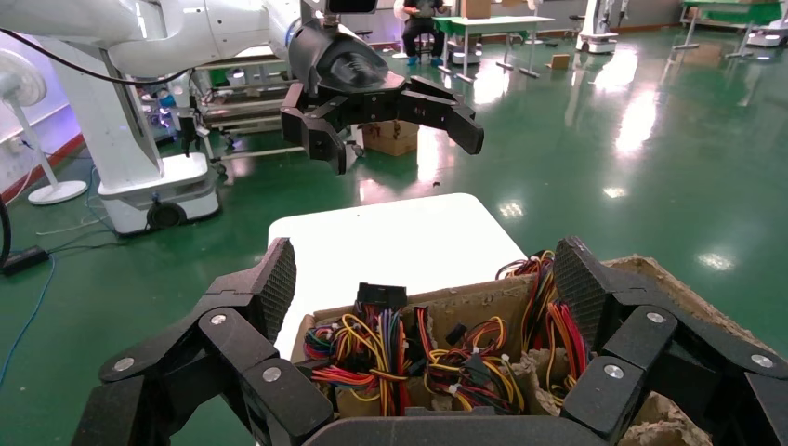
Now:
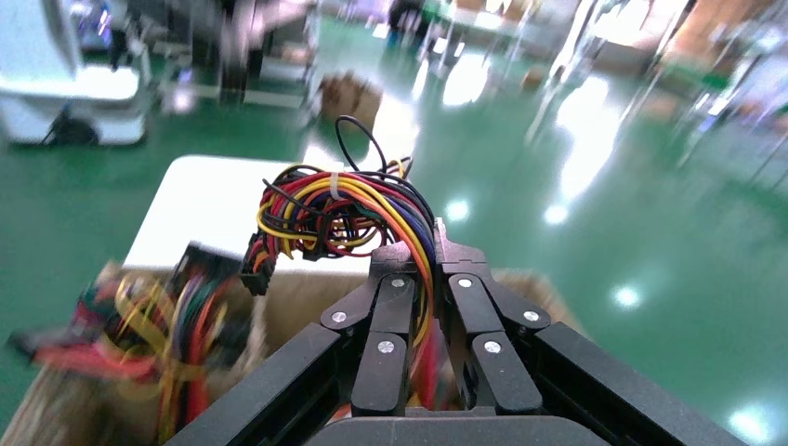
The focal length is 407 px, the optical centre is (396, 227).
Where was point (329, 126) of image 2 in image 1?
[374, 159]
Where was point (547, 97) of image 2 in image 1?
[579, 73]
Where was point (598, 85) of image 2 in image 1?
[631, 47]
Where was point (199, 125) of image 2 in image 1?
[261, 186]
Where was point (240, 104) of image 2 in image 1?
[290, 159]
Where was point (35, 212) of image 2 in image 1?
[152, 291]
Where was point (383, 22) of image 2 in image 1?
[399, 48]
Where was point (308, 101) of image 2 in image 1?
[351, 141]
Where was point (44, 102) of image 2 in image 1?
[138, 197]
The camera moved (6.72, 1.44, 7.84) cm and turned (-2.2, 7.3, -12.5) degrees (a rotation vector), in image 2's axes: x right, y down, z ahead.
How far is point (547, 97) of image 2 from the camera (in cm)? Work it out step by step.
In image 1: (579, 73)
Lens distortion: small
Corrected for the turn = (579, 73) rotated by (2.2, -7.3, 12.5) degrees = (551, 100)
Shift in x = 551 - 547 = 4 px, too small to triangulate
Estimated depth: about 440.2 cm
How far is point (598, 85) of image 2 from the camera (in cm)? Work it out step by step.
In image 1: (631, 47)
Lens distortion: small
Corrected for the turn = (631, 47) rotated by (2.2, -7.3, 12.5) degrees = (602, 88)
Shift in x = 602 - 598 = 4 px, too small to triangulate
Estimated depth: about 507.5 cm
